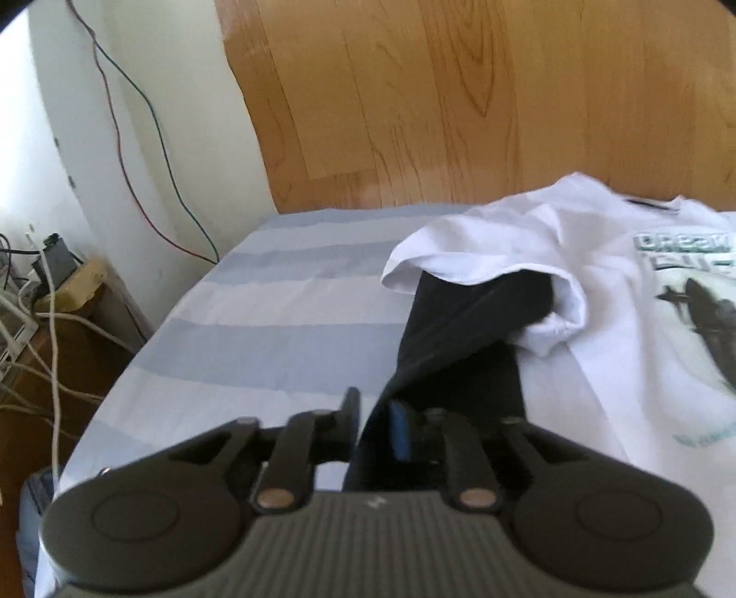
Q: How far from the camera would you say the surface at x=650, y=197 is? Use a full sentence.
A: From the look of it, the surface at x=650, y=197 is 31.4 cm from the camera.
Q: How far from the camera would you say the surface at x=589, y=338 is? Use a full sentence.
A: From the look of it, the surface at x=589, y=338 is 16.2 cm from the camera.
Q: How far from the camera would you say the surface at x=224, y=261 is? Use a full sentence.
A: From the look of it, the surface at x=224, y=261 is 34.7 cm from the camera.
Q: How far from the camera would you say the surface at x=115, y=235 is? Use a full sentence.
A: From the look of it, the surface at x=115, y=235 is 34.7 cm from the camera.
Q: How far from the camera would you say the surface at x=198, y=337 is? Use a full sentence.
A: From the look of it, the surface at x=198, y=337 is 25.4 cm from the camera.
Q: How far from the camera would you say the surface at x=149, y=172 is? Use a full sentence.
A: From the look of it, the surface at x=149, y=172 is 39.1 cm from the camera.
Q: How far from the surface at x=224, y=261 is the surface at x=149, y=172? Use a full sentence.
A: Measured in 3D, the distance from the surface at x=149, y=172 to the surface at x=224, y=261 is 23.1 cm.
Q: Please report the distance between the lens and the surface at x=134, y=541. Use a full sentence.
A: The surface at x=134, y=541 lies at roughly 3.8 cm from the camera.
